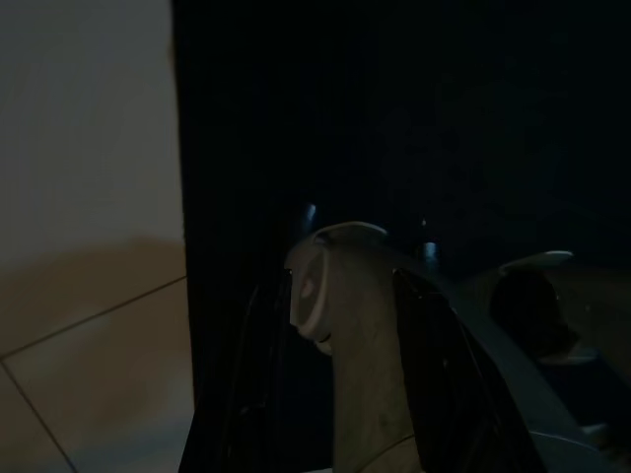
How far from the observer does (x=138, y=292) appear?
0.565m

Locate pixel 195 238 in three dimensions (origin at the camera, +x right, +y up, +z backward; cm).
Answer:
(-17.0, -0.5, -56.0)

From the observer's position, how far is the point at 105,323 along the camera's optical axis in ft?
1.876

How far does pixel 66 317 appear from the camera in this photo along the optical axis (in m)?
0.556

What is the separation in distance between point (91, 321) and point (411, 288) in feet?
1.954

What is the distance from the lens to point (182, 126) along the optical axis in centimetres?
52.8

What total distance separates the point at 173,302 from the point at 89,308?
0.380 ft

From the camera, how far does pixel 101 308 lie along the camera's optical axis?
0.562 m

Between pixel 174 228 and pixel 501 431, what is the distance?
0.540 m

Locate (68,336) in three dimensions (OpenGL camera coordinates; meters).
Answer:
(-0.360, -0.146, -0.571)

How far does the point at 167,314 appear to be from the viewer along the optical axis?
0.579m

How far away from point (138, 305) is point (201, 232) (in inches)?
5.66

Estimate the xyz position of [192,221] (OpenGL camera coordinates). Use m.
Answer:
(-0.173, 0.020, -0.555)

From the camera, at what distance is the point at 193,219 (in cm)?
55.5

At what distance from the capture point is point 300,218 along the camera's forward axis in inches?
22.49

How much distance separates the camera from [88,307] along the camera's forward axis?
558 millimetres

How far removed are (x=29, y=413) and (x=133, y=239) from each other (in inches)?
12.26
